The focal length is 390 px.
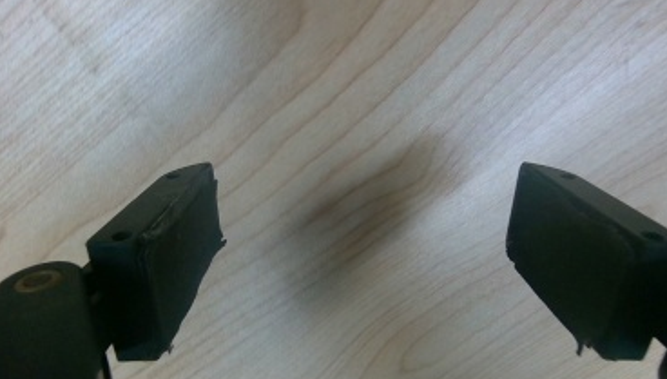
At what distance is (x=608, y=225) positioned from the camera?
0.072 metres

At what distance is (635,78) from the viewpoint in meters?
0.126

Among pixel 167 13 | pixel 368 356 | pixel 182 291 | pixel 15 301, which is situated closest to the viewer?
pixel 15 301

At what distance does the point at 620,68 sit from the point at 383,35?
0.077 metres

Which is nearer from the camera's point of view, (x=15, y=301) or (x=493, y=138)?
(x=15, y=301)

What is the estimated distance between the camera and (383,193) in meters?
0.134

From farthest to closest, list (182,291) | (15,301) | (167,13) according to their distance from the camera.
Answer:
(167,13)
(182,291)
(15,301)

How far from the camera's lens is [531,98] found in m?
0.128

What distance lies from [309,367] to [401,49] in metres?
0.117

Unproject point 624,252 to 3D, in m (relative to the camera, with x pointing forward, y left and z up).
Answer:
(0.068, -0.051, -0.011)

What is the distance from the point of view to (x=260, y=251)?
0.138 m

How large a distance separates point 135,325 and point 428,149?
9.8 cm

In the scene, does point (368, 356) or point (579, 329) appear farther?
point (368, 356)

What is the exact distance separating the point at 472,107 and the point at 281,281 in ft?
0.289

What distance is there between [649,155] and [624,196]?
0.051 ft

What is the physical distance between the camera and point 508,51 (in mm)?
125

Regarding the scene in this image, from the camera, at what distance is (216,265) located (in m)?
0.140

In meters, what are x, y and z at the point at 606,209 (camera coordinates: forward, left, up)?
(0.076, -0.054, -0.004)

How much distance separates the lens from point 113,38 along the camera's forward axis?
12.6 cm

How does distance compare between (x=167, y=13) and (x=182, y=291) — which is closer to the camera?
(x=182, y=291)

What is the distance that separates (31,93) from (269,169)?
0.081 meters

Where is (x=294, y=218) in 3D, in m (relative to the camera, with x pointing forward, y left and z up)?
(0.136, 0.013, -0.010)

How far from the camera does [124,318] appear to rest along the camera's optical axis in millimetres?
73
